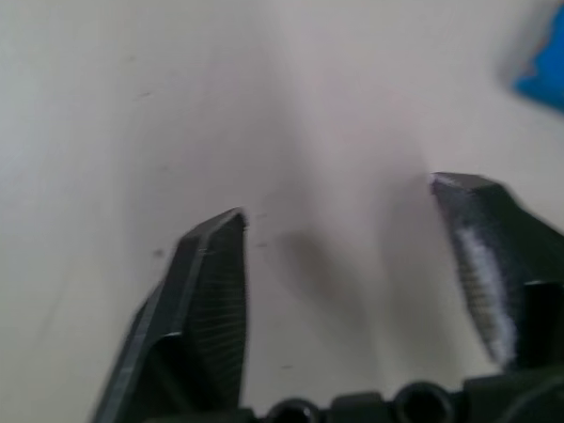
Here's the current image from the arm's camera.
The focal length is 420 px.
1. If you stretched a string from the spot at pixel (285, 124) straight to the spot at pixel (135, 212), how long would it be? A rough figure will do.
5cm.
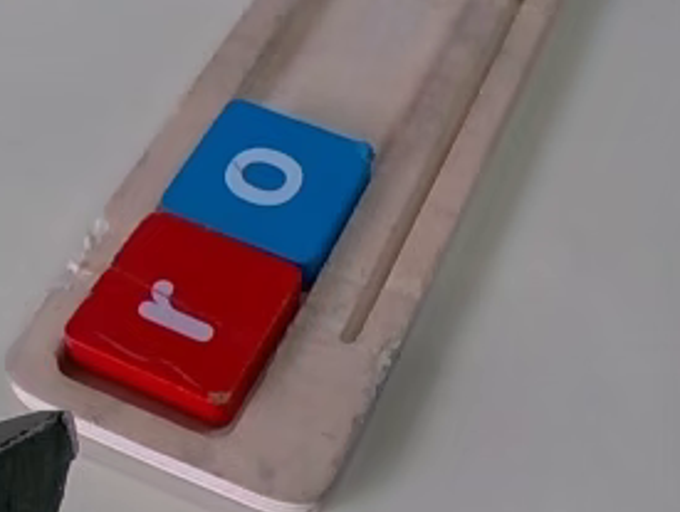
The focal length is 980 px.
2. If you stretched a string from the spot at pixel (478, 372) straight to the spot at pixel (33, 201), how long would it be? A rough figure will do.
9cm.
